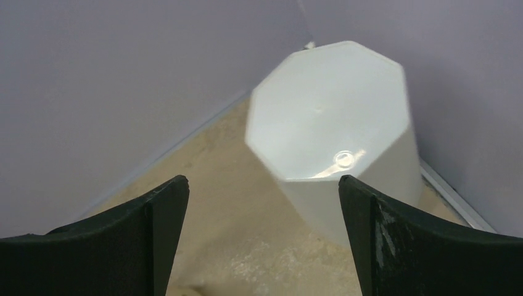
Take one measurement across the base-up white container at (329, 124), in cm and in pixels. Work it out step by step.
Physical span ≈ 13.8 cm
Edges: (279, 185), (406, 90)
Apparent span = sqrt((406 - 279)^2 + (185 - 90)^2) = 159 px
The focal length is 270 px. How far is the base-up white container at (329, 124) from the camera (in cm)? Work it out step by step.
Depth = focal length * physical span / apparent span = 270 * 13.8 / 159 = 23.4 cm
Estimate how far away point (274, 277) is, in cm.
49.0
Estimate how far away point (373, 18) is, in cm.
35.7
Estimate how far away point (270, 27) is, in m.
0.61
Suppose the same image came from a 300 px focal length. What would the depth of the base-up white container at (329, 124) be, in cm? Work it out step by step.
Depth = focal length * physical span / apparent span = 300 * 13.8 / 159 = 26.0 cm
